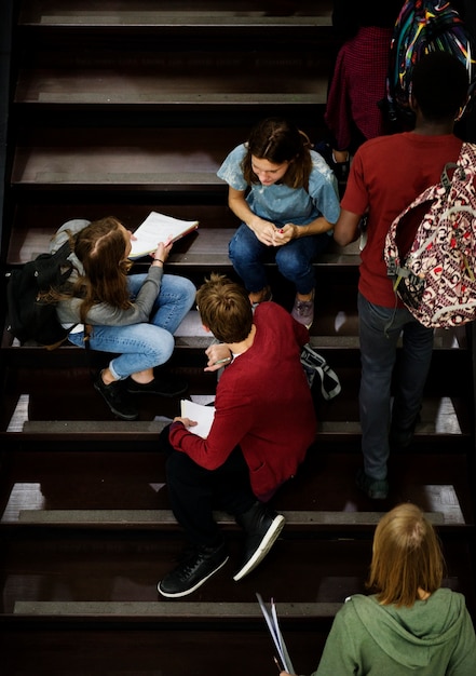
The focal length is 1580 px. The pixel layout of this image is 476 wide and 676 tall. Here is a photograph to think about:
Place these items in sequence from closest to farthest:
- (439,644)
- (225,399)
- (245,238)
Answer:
(439,644) < (225,399) < (245,238)

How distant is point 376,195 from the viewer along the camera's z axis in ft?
15.6

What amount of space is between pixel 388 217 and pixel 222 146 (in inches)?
101

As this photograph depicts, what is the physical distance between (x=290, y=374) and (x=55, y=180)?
6.49 ft

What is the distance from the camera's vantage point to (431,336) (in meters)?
5.60

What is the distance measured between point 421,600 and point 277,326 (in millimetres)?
1550

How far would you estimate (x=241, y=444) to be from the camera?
5832 millimetres

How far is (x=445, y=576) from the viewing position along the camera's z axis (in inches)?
253

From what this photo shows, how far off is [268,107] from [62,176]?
97cm

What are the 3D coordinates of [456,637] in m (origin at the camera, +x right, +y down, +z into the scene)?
(0.58, 0.80, 4.21)

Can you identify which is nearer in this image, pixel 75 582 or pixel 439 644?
pixel 439 644

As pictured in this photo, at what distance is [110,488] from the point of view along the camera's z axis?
261 inches

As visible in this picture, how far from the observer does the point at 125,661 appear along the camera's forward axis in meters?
6.31

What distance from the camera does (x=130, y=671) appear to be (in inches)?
247

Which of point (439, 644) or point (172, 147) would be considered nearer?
point (439, 644)

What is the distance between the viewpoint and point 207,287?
5.18 metres

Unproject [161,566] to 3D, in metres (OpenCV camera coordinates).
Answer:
(-0.31, 0.93, 6.45)

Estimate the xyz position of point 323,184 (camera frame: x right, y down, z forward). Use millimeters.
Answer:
(319, -575, 5918)

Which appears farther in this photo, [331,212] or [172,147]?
[172,147]

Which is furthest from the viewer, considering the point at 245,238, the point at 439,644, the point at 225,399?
the point at 245,238

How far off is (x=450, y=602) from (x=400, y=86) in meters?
1.95

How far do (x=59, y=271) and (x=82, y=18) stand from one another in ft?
6.76

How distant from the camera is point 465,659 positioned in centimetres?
428
